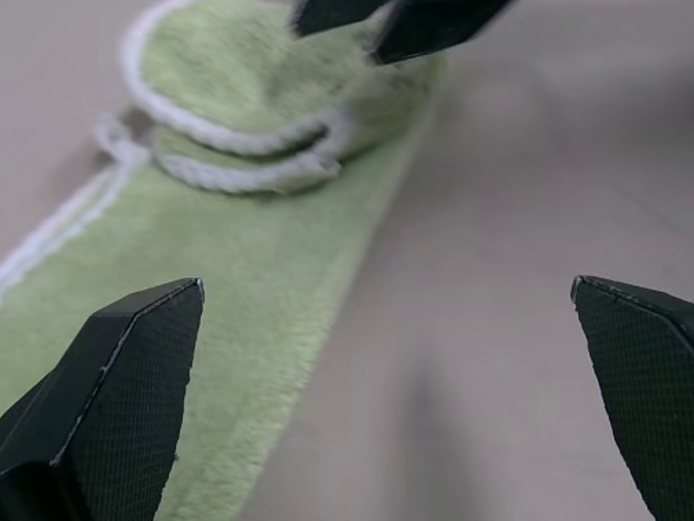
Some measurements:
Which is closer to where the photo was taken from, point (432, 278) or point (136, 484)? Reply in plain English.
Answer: Point (136, 484) is nearer.
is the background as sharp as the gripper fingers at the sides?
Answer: no, the background is blurry while the fingers at the sides look fairly sharp.
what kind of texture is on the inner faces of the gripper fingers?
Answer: they're covered in a fine grid of small raised bumps or ridges.
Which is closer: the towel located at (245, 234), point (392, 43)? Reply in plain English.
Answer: That would be point (392, 43).
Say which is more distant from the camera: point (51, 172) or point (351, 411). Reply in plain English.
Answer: I'd go with point (51, 172).
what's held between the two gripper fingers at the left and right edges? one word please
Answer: nothing
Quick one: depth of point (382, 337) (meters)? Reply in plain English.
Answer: Its depth is about 0.164 metres.
